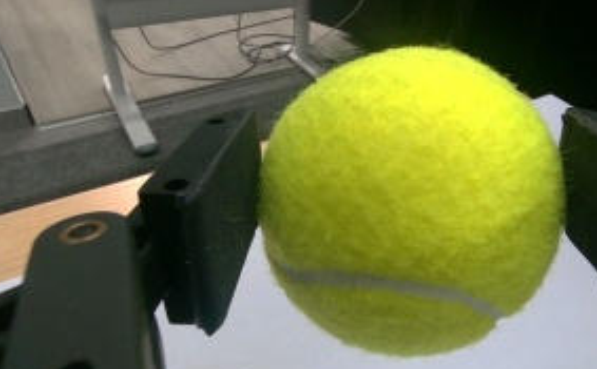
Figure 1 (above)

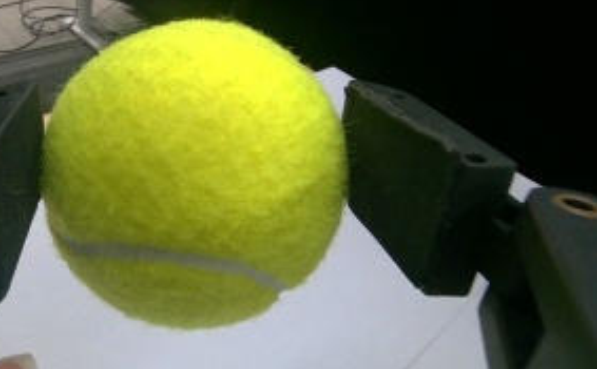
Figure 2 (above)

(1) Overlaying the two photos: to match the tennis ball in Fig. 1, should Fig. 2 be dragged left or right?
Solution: Right
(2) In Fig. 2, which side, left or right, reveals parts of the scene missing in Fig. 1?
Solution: Right
